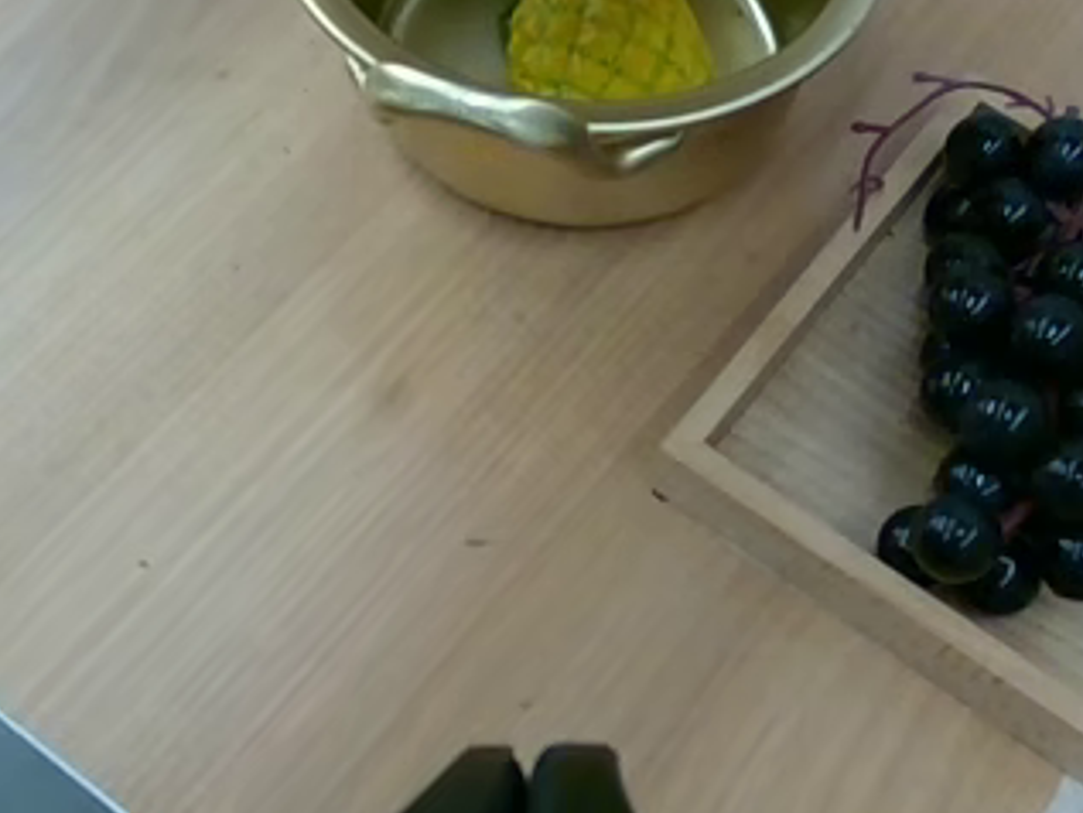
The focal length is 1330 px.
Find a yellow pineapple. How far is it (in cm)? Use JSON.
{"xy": [602, 32], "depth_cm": 35.9}
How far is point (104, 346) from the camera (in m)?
0.359
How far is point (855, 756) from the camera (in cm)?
32.4
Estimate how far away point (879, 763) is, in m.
0.324
